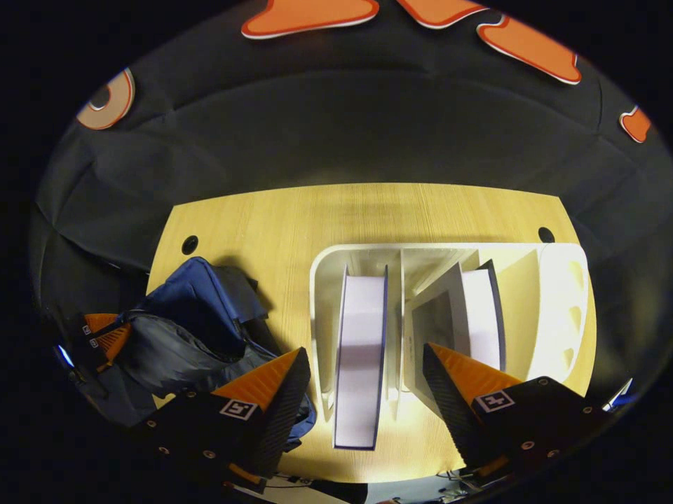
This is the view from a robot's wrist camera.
What's farther from the viewpoint: the point at (428, 119) or the wooden table @ (355, 211)?

The wooden table @ (355, 211) is more distant.

What's the difference between how far the point at (404, 221) is and how far the point at (321, 89) is from the camera?

8.6 in.

What's the depth of the point at (307, 332) in this frame?

It's about 13.8 in away.

